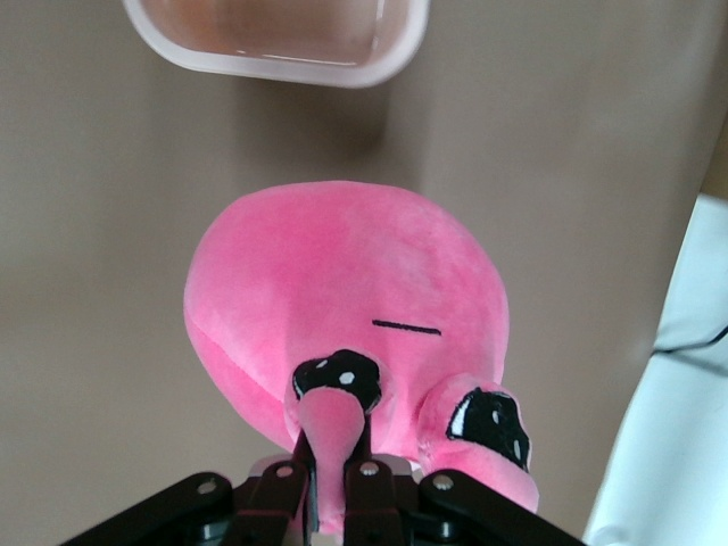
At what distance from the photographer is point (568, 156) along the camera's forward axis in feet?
1.688

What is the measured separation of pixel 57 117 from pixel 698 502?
102.1 cm

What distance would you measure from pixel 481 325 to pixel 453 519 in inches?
4.50

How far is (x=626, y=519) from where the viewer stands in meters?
0.674

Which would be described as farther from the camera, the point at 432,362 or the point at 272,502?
the point at 432,362

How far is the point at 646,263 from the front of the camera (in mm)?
555

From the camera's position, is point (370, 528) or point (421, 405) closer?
point (370, 528)

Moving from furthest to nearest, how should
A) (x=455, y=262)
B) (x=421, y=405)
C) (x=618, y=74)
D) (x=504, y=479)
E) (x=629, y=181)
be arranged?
(x=629, y=181)
(x=618, y=74)
(x=455, y=262)
(x=421, y=405)
(x=504, y=479)

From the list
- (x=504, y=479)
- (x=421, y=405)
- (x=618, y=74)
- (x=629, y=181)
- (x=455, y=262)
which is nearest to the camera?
(x=504, y=479)

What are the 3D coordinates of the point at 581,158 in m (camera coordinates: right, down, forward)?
(0.253, -0.137, 0.516)

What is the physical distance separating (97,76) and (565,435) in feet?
2.466

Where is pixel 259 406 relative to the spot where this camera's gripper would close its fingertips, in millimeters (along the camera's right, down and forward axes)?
(-36, -2, 28)

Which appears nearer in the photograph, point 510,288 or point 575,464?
point 510,288

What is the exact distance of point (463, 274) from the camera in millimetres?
216

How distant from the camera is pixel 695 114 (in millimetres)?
503

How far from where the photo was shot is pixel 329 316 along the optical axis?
0.190 m

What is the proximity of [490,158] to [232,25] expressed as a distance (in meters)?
0.321

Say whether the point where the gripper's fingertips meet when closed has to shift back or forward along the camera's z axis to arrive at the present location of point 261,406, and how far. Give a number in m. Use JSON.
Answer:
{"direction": "forward", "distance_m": 0.028}

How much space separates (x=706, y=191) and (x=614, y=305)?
0.559 ft

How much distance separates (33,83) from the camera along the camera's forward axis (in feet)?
1.588

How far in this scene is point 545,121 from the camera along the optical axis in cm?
50.3

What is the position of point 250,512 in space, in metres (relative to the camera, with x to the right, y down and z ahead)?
(-0.025, 0.052, 0.095)

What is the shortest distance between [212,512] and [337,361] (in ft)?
0.242

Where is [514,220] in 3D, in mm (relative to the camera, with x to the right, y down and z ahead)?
(180, -67, 536)

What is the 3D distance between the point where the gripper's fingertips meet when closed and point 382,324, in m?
0.049

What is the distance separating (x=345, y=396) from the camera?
0.499ft

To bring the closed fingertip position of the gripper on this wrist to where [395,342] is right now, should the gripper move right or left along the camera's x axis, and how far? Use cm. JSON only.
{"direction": "right", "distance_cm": 2.3}
